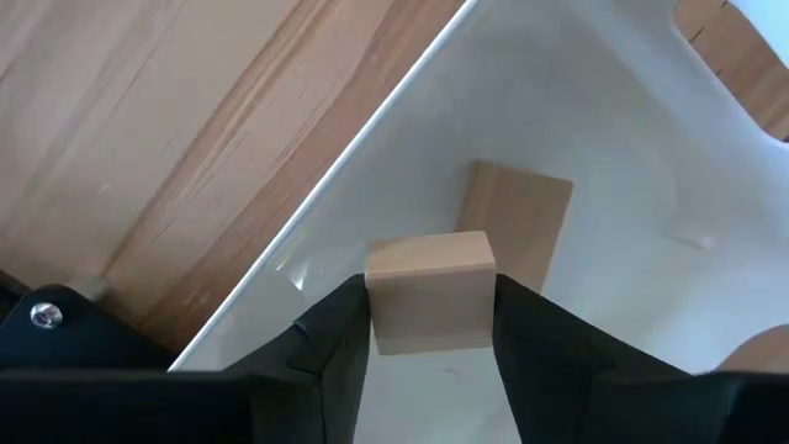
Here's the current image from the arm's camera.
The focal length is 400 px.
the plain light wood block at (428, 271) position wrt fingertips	0.3 cm to the left, then 1.3 cm up, then 1.1 cm back.
